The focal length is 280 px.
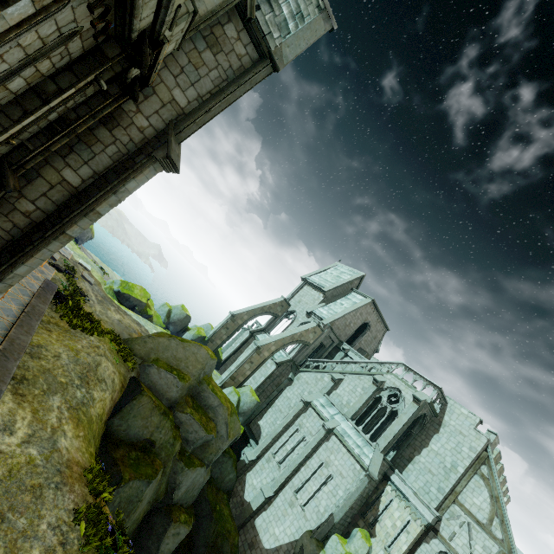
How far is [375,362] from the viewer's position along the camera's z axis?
2481 centimetres

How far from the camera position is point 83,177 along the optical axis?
9289 mm

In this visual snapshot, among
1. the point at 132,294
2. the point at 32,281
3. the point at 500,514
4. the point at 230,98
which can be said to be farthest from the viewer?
the point at 132,294

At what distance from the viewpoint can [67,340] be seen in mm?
12461

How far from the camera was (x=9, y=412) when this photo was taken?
8008 mm

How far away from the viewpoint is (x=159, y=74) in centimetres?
941

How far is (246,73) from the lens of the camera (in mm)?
10555

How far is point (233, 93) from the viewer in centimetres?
1056

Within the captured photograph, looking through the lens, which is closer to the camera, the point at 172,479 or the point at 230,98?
the point at 230,98

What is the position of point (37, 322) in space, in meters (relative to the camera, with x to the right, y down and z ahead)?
(-10.04, 1.91, 11.62)

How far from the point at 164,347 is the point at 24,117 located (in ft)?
50.2

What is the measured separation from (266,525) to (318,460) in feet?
18.2

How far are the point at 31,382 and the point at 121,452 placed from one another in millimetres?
5181

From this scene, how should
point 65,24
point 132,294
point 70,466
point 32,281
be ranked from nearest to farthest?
point 65,24
point 70,466
point 32,281
point 132,294

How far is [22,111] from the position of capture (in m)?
5.17

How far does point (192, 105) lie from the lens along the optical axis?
1013cm

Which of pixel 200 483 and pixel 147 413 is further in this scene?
pixel 200 483

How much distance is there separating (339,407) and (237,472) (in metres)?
9.89

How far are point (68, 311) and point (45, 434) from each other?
7682mm

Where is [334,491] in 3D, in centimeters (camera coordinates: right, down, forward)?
(396, 1473, 1905)

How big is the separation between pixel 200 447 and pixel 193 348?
6.05 m

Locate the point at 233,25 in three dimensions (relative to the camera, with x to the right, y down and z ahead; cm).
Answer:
(-157, -906, 998)
